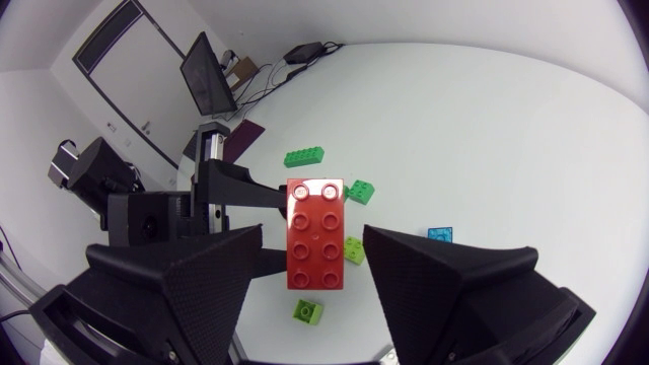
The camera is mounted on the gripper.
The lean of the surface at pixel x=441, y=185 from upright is 90°.
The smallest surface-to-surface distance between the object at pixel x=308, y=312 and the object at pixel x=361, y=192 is 0.168 m.
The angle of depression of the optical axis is 42°.
